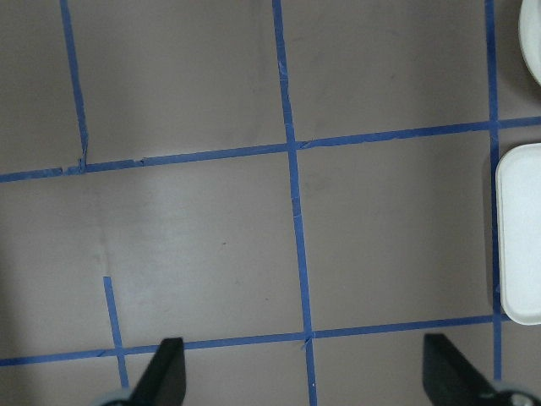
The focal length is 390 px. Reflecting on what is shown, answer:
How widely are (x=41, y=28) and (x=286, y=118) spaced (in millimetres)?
302

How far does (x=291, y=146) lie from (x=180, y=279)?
0.215 metres

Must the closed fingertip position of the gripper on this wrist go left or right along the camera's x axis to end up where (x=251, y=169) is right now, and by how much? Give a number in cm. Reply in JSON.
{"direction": "left", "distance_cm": 3.7}

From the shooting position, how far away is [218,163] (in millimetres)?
472

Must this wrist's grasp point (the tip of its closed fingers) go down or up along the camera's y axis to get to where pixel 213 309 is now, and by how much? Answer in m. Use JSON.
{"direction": "down", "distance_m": 0.077}

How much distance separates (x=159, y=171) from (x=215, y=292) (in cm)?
16.5

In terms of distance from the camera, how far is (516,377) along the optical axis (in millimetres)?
507

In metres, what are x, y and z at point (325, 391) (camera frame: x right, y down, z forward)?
(0.069, 0.247, 0.515)

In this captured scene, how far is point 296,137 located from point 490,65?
0.237m

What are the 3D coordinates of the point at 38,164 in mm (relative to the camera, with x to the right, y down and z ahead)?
(-282, -46, 473)

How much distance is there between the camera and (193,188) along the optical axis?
1.564ft

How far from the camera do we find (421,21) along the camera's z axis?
1.457ft

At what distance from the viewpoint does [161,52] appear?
454mm

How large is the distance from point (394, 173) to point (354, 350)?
231 mm

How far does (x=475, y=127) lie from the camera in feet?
1.511

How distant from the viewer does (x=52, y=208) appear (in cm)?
48.2

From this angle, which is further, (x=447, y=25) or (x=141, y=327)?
(x=141, y=327)

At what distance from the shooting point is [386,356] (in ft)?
1.659

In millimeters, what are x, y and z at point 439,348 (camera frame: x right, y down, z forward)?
(56, 49, 132)

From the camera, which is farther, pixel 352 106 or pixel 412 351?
pixel 412 351

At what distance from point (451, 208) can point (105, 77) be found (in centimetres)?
44.0

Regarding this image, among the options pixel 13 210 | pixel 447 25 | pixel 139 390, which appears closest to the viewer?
pixel 139 390

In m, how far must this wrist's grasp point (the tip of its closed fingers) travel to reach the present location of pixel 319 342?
0.369

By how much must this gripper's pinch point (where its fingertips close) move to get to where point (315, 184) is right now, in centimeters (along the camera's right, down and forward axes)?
(4.1, -8.0, 31.4)

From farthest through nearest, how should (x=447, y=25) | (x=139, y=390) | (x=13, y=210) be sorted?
1. (x=13, y=210)
2. (x=447, y=25)
3. (x=139, y=390)

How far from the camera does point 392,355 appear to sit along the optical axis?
1.658 ft
